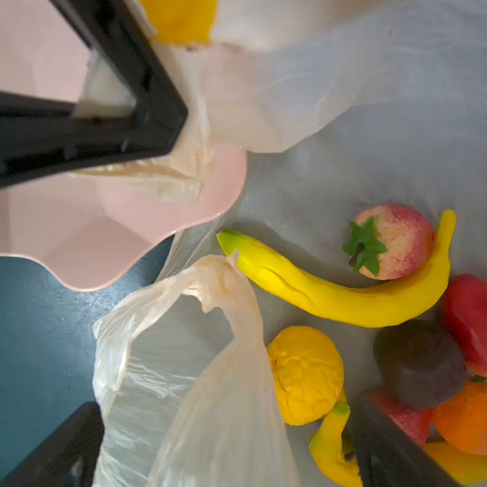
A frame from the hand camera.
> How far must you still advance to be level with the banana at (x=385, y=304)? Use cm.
12.8 centimetres along the approach axis.
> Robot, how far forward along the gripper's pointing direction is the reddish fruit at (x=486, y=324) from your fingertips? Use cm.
That'd be 11.8 centimetres.
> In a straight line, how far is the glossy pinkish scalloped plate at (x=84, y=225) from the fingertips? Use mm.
167 millimetres away.
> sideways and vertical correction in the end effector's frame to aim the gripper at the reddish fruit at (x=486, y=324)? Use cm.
Go 20.1 centimetres to the right and 5.4 centimetres down.
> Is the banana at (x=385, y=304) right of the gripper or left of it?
I'm going with right.
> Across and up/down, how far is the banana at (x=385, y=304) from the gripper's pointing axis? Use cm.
To line the gripper up with the banana at (x=385, y=304) in its own frame, it should move 12.7 centimetres to the right and 4.5 centimetres down.
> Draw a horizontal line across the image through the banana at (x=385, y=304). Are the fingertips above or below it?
In the image, the fingertips are below the banana at (x=385, y=304).
